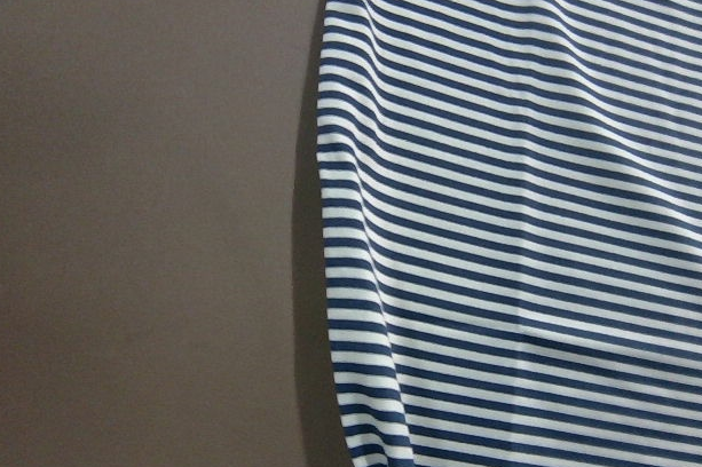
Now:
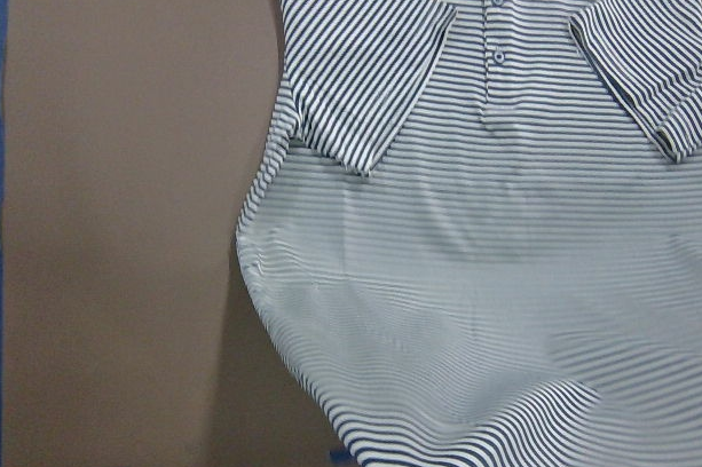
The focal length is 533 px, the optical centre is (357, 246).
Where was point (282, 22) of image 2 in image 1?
out of view
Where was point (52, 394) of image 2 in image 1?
out of view
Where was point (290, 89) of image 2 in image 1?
out of view
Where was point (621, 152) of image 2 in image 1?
out of view
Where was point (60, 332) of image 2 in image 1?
out of view
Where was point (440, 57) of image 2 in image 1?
out of view
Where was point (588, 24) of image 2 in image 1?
out of view
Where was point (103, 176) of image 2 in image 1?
out of view
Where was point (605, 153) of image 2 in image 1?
out of view
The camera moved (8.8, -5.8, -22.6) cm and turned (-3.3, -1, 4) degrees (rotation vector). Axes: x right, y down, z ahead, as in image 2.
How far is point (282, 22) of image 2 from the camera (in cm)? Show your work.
Match in image 1: out of view, so can't triangulate
Estimated depth ≈ 43.8 cm
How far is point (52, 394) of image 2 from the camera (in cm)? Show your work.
Match in image 1: out of view, so can't triangulate
Estimated depth ≈ 38.8 cm
